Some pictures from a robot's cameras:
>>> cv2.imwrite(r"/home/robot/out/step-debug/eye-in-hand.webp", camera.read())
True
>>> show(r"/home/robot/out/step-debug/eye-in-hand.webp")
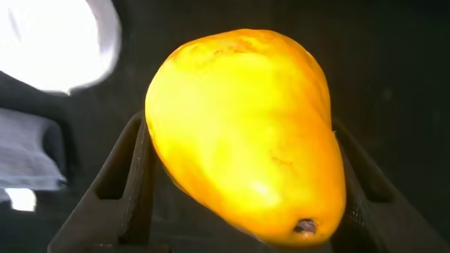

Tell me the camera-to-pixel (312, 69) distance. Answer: approx. 9.0 centimeters
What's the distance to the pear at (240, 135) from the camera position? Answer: approx. 7.1 centimeters
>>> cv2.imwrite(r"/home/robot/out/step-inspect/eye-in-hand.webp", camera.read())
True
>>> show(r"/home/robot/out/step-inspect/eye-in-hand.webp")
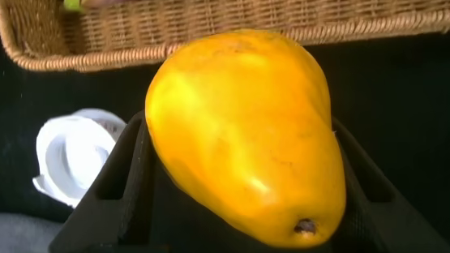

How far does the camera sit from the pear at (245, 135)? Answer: approx. 7.5 centimeters
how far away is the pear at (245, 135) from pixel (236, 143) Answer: approx. 0.3 centimeters
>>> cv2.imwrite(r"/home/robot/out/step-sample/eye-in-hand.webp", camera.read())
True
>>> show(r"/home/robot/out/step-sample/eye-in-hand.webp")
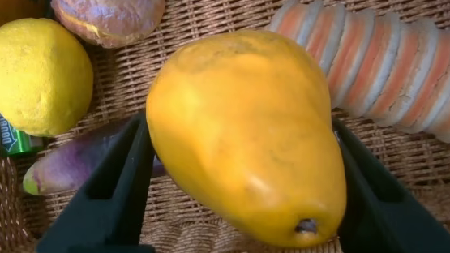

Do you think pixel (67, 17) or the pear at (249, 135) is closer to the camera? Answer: the pear at (249, 135)
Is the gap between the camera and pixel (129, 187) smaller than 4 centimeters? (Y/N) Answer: N
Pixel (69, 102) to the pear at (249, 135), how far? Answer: approx. 14.7 centimeters
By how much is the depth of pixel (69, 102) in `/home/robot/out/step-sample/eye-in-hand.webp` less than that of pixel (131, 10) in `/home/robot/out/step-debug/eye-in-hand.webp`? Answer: 4.1 centimeters
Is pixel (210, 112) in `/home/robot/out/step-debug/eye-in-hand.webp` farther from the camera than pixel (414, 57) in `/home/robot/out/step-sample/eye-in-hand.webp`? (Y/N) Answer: N
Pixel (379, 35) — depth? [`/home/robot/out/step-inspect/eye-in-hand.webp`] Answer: approx. 18.3 centimeters
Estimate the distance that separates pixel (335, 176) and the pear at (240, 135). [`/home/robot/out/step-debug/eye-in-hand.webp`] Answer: approx. 2.8 centimeters
